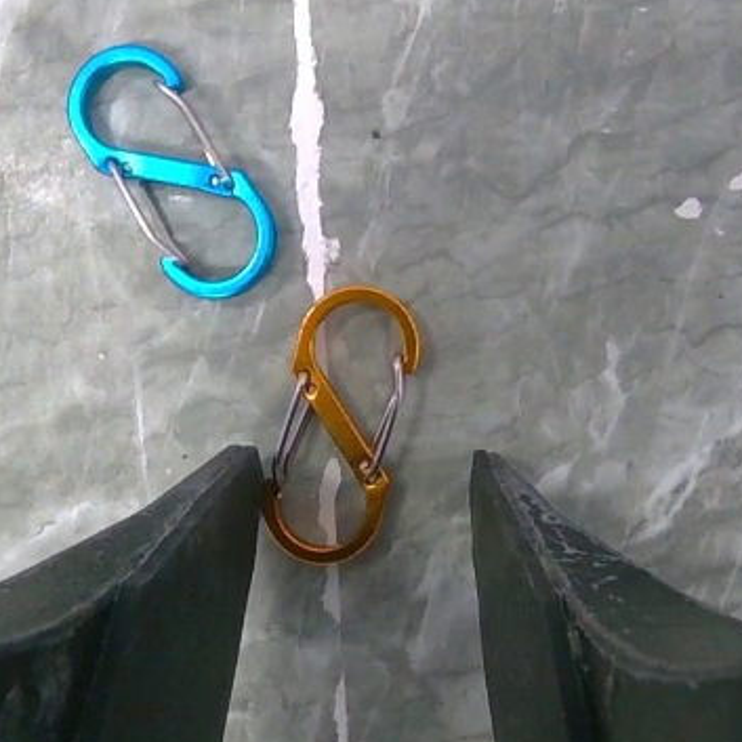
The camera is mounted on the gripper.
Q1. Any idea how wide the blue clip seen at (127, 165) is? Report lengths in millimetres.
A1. around 19 millimetres

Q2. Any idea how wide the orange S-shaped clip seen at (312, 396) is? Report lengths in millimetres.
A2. around 20 millimetres

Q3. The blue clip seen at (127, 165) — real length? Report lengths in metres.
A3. around 0.052 metres

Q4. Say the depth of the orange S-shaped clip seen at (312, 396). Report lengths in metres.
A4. around 0.153 metres

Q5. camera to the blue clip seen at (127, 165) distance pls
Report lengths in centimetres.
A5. around 15.0 centimetres

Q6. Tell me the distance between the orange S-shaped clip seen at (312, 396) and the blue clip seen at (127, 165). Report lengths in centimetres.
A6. around 5.4 centimetres

